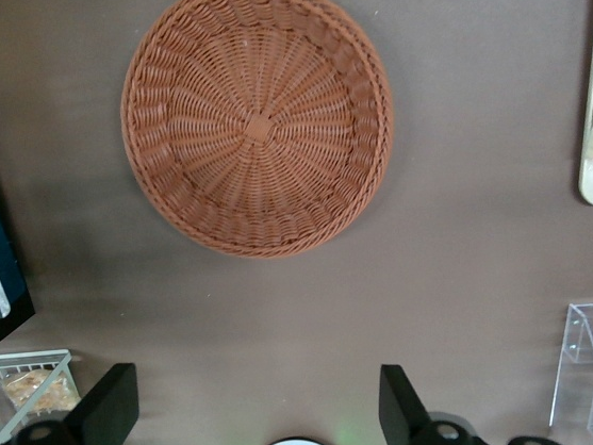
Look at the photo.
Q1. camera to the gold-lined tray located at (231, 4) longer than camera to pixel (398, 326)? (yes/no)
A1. This image doesn't seem to have a gold-lined tray in it.

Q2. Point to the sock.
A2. I'd need a view that shows the sock, and this one doesn't.

